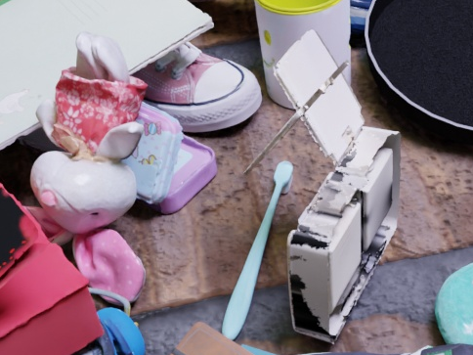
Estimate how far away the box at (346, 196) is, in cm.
61.1
